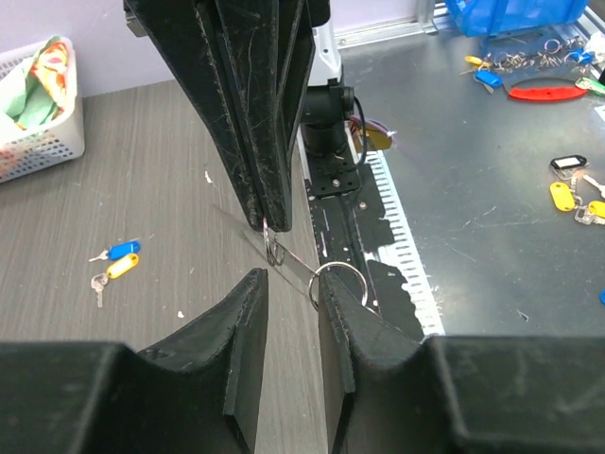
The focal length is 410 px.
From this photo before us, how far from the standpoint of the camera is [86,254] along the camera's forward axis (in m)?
0.605

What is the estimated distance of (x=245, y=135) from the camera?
12.2cm

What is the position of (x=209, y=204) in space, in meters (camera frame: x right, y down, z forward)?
(-0.144, -0.034, 0.629)

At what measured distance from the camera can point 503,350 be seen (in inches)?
1.35

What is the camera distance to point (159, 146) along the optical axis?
71.7 centimetres

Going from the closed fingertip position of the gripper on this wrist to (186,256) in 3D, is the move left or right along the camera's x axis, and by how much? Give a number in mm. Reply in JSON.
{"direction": "left", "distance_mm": 161}

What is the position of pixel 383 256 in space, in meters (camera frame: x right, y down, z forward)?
(0.106, 0.039, 0.541)

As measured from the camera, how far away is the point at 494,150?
2.021 feet

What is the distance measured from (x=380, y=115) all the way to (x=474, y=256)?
0.959ft

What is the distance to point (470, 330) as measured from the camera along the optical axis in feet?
1.552

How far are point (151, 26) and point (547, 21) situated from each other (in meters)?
0.878

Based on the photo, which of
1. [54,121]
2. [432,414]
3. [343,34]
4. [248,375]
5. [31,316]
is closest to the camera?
[432,414]

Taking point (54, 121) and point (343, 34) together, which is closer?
point (54, 121)

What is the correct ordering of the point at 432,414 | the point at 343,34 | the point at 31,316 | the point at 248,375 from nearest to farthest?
the point at 432,414 < the point at 248,375 < the point at 31,316 < the point at 343,34

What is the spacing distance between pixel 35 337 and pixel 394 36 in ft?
2.632

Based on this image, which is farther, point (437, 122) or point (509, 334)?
point (437, 122)

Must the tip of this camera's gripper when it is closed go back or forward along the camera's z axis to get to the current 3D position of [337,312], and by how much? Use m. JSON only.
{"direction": "back", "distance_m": 0.048}

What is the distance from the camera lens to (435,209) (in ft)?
1.875

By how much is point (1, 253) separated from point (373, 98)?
657mm

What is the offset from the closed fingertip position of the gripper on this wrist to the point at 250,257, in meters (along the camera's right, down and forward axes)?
(-0.067, 0.024, 0.417)

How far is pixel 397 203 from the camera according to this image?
1.918 feet

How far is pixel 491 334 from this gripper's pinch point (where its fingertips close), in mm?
403

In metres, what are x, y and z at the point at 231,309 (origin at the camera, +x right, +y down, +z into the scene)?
(-0.018, 0.021, 0.103)

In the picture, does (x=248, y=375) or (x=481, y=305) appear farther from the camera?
(x=481, y=305)

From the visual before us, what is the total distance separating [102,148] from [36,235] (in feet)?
0.637

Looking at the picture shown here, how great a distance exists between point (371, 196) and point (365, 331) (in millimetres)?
521

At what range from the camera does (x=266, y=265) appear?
556mm
